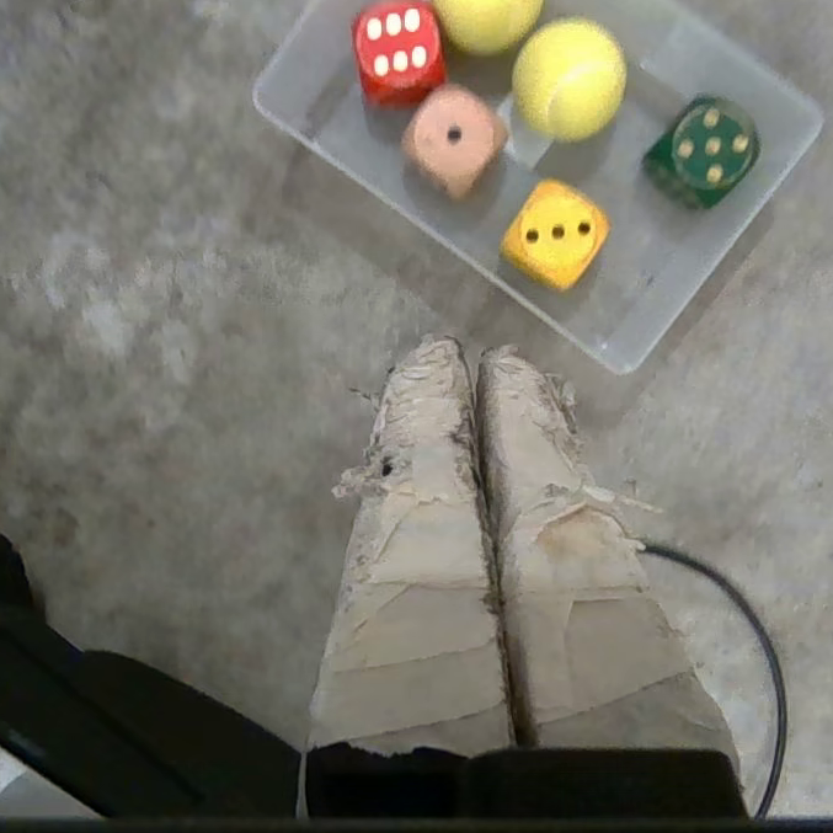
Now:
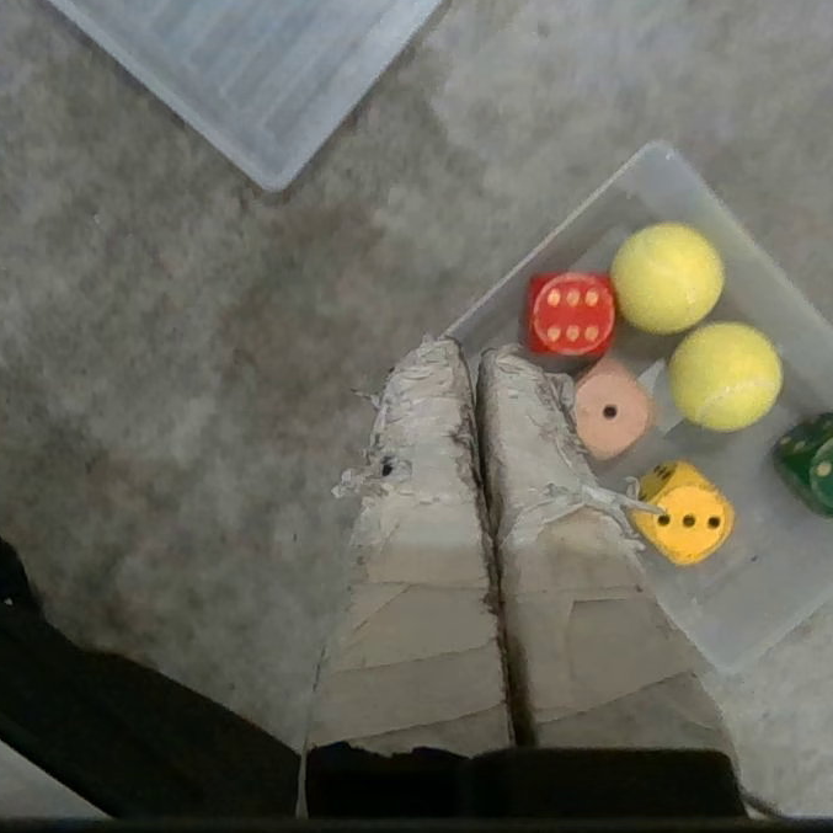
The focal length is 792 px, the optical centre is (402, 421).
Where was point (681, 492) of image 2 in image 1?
[543, 204]
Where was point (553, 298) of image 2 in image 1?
[373, 30]
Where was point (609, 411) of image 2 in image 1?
[453, 134]
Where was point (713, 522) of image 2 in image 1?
[583, 228]
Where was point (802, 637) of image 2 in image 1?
[717, 355]
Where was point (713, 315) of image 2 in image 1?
[547, 23]
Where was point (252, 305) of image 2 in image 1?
[94, 124]
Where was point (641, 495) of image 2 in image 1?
[510, 222]
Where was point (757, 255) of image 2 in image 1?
out of view
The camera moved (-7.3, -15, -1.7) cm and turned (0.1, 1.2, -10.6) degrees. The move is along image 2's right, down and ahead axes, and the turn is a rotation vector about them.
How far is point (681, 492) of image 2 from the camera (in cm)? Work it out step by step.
Same point in image 1: (543, 204)
Lens distortion: small
Without the rotation = (543, 204) rotated by (-0.1, -1.2, 10.6) degrees = (563, 234)
Shift in y = 234 − 492 = -258 px
Pixels from centre = 234 − 421 = -187 px
Depth = (focal length × move down − pixels from centre × move ahead) ÷ shift = (792 × (-15) − (-187) × (-1.7)) ÷ (-258) = (-11880 − 317.9) ÷ (-258) = -12197.9 ÷ (-258) = 47.3 cm
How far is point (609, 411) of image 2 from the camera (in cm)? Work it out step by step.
Same point in image 1: (453, 134)
Lens distortion: small
Without the rotation = (453, 134) rotated by (-0.1, -1.2, 10.6) degrees = (488, 149)
Shift in y = 149 − 411 = -262 px
Pixels from centre = 149 − 421 = -272 px
Depth = (focal length × move down − pixels from centre × move ahead) ÷ shift = (792 × (-15) − (-272) × (-1.7)) ÷ (-262) = (-11880 − 462.4) ÷ (-262) = -12342.4 ÷ (-262) = 47.1 cm
